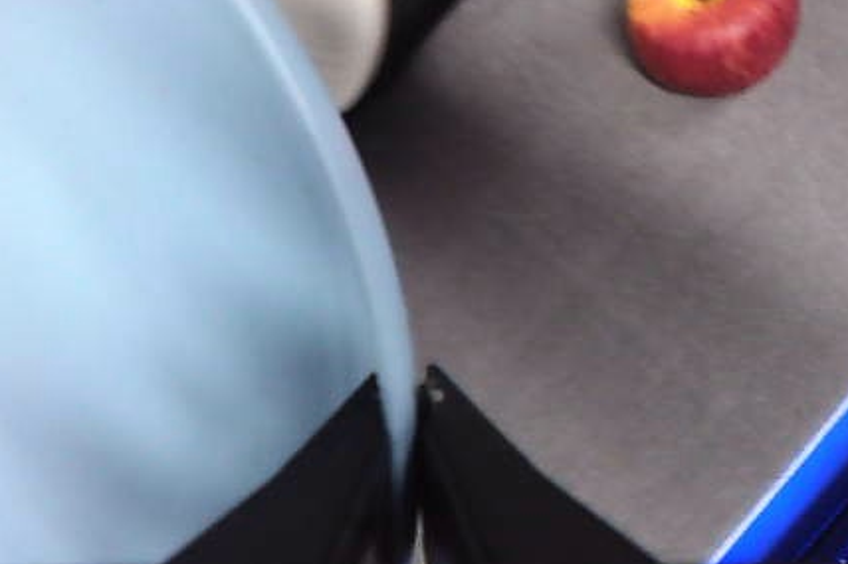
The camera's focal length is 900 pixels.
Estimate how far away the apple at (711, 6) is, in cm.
37.2
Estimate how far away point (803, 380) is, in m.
0.366
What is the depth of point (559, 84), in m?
0.442
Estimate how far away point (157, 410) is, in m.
0.180
